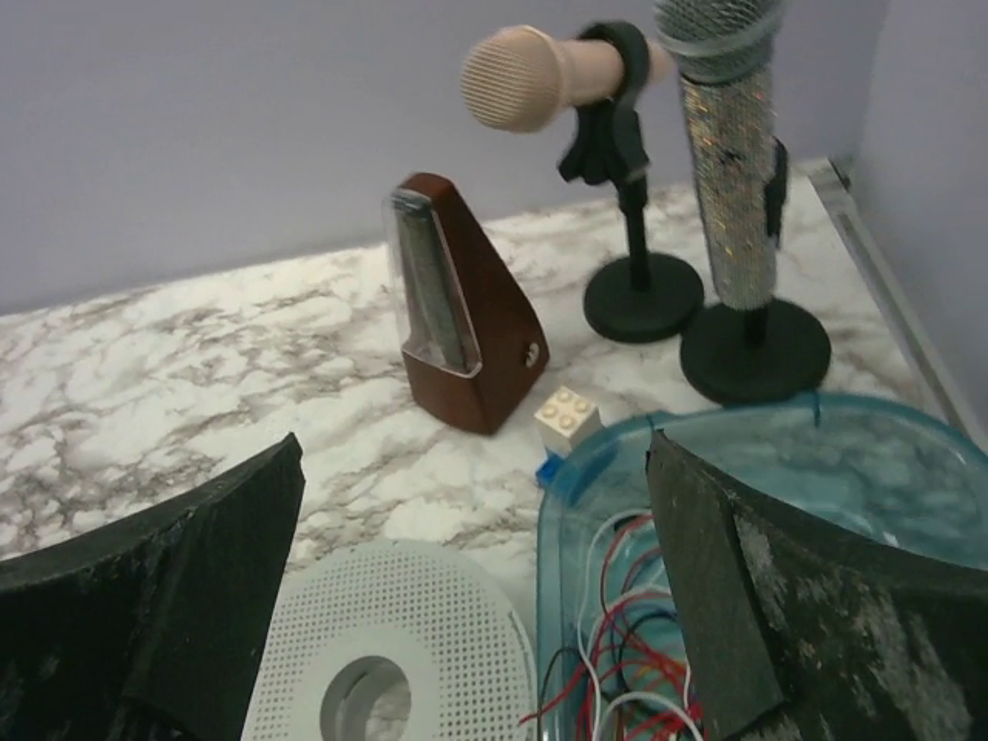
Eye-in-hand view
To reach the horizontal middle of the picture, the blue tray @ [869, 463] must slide left.
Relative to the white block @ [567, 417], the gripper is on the left.
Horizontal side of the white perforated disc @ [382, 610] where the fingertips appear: right
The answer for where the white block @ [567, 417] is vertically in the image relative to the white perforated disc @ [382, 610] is up.
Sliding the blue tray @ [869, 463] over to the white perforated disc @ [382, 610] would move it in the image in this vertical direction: down.
